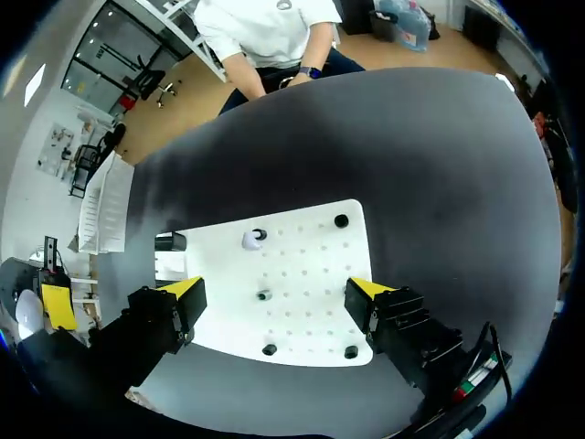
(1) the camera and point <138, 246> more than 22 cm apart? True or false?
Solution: True.
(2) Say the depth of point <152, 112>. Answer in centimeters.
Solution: 221.0 cm.
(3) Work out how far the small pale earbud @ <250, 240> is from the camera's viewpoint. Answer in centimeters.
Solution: 16.1 cm.
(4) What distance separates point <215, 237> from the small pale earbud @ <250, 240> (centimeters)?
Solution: 7.6 cm.
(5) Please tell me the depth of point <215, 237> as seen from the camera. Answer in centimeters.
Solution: 21.7 cm.
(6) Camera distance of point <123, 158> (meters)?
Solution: 2.294 m.
